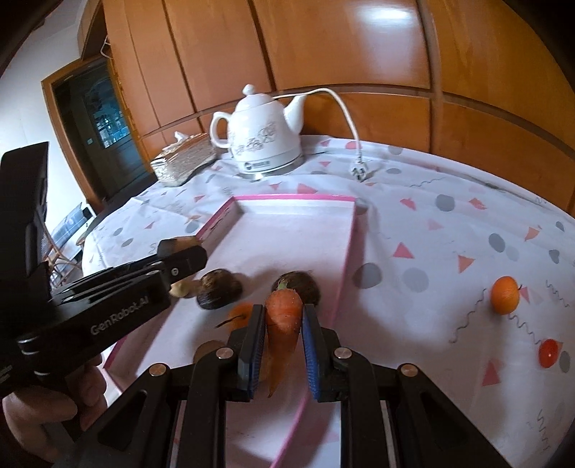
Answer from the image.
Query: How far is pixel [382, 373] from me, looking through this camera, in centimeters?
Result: The depth is 6.6 cm.
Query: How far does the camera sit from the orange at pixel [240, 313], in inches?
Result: 6.4 in, roughly.
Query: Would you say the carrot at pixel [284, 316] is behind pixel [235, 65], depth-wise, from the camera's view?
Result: no
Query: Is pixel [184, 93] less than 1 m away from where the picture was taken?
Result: yes
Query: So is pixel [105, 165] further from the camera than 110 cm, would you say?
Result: yes
